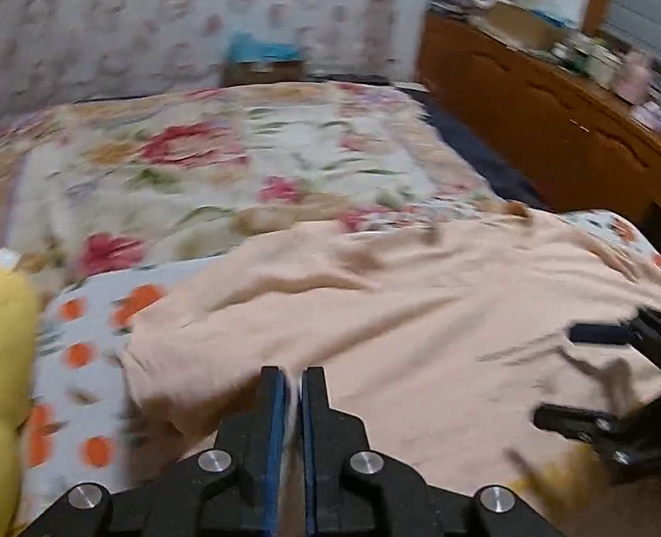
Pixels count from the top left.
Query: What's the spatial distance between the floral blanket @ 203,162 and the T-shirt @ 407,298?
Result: That's roughly 28.8 in.
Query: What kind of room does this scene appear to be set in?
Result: It appears to be a bedroom.
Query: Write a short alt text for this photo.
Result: Black robot grippers reach toward a peach-coloured cloth garment spread out on patterned bedding.
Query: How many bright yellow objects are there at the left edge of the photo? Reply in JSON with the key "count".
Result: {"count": 1}
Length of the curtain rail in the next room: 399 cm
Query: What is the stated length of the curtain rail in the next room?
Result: 399 cm
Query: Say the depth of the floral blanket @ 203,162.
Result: Close to 35.4 in.
